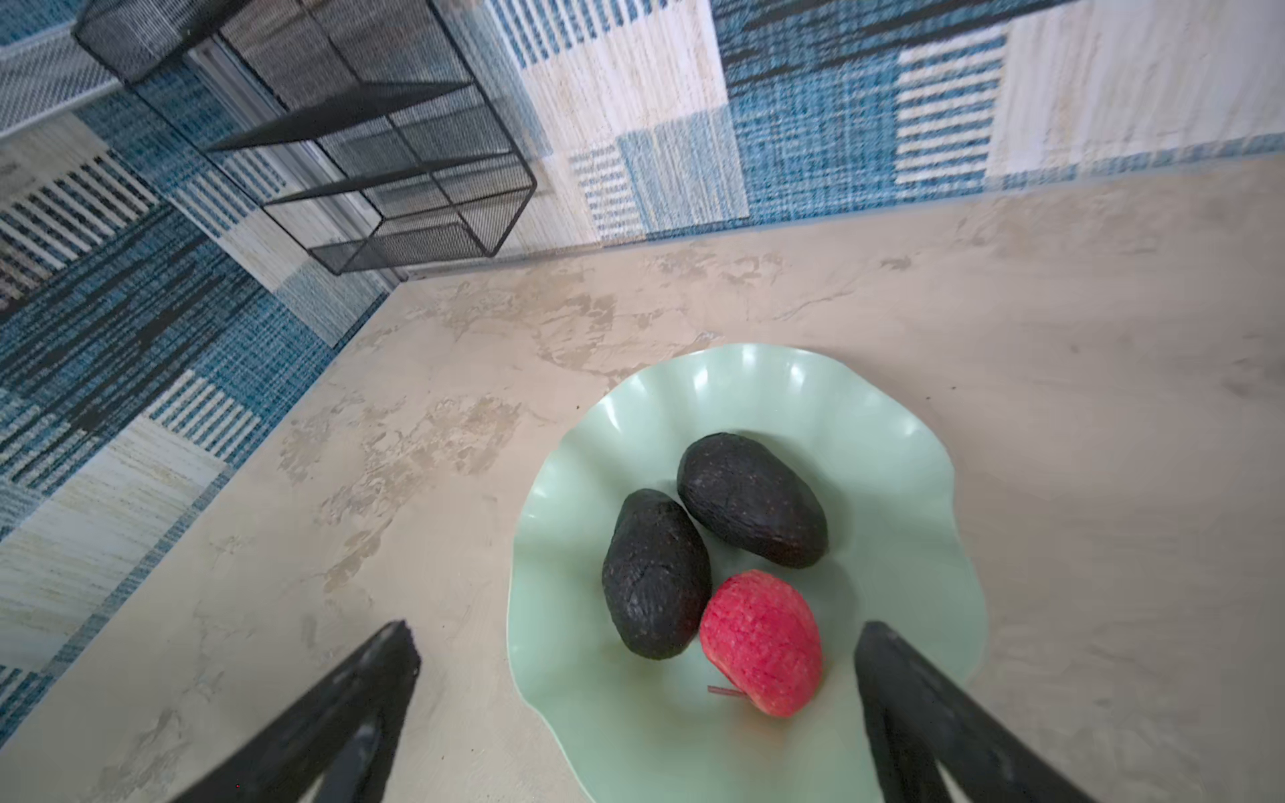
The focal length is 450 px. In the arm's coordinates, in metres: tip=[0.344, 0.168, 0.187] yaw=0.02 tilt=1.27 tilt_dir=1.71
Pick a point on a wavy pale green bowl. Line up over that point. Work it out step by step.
Wavy pale green bowl: pixel (869, 430)
Spot straight below the gripper: (756, 760)
Error right in the image ~ 0.085 m
Error up in the image ~ 0.115 m
Image right, in the arm's axes = (cos(yaw), sin(yaw)) = (cos(0.02), sin(0.02)) = (1.000, 0.020)
Image up, in the arm's axes = (-sin(yaw), cos(yaw)) = (-0.020, 1.000)
Move = error right * image right + error up * image up = 0.085 * (1.000, 0.020) + 0.115 * (-0.020, 1.000) = (0.083, 0.117) m
Target = tip + move = (0.344, 0.168) + (0.083, 0.117) = (0.427, 0.285) m
Distance to move = sqrt(0.083**2 + 0.117**2) = 0.143 m
Lined up already (within 0.02 m)? 0.143 >= 0.02, so no
